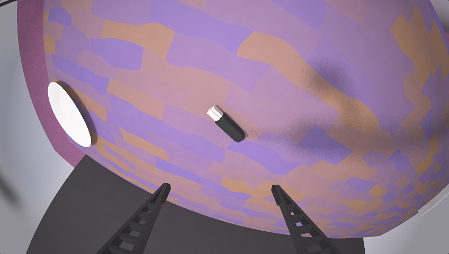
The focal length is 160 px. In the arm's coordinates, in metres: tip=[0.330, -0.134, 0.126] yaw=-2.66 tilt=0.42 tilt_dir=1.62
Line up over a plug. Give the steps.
Plug: pixel (226, 124)
Going straight down, the gripper lands at: (240, 101)
Offset right in the image: about -0.013 m
Offset up in the image: about -0.025 m
Image right, in the arm's axes = (cos(yaw), sin(yaw)) = (cos(-2.66), sin(-2.66)) = (-0.886, -0.463)
Image up, in the arm's axes = (-sin(yaw), cos(yaw)) = (0.463, -0.886)
Move = offset right * image right + offset up * image up = -0.013 * (-0.886, -0.463) + (-0.025) * (0.463, -0.886) = (0.000, 0.028) m
Goal = tip + move = (0.330, -0.134) + (0.000, 0.028) = (0.330, -0.106) m
Distance to move = sqrt(0.000^2 + 0.028^2) = 0.028 m
Lined up already (within 0.02 m)? 0.028 >= 0.02, so no
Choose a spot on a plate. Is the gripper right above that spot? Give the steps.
Plate: pixel (68, 115)
Going straight down, the gripper lands at: (240, 101)
Offset right in the image: about -0.426 m
Offset up in the image: about -0.065 m
Image right, in the arm's axes = (cos(yaw), sin(yaw)) = (cos(-2.66), sin(-2.66)) = (-0.886, -0.463)
Image up, in the arm's axes = (-sin(yaw), cos(yaw)) = (0.463, -0.886)
Move = offset right * image right + offset up * image up = -0.426 * (-0.886, -0.463) + (-0.065) * (0.463, -0.886) = (0.347, 0.255) m
Goal = tip + move = (0.330, -0.134) + (0.347, 0.255) = (0.677, 0.121) m
Distance to move = sqrt(0.347^2 + 0.255^2) = 0.431 m
Lined up (within 0.02 m)? 0.431 >= 0.02, so no
